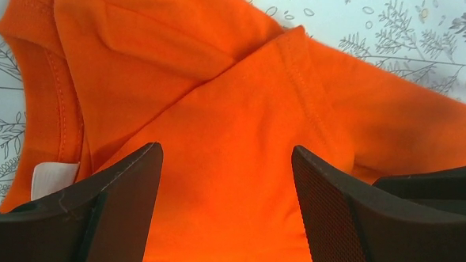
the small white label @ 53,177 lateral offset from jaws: Left 10 centimetres.
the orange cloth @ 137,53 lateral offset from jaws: Left 5 centimetres.
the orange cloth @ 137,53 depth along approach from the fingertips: 5 centimetres.
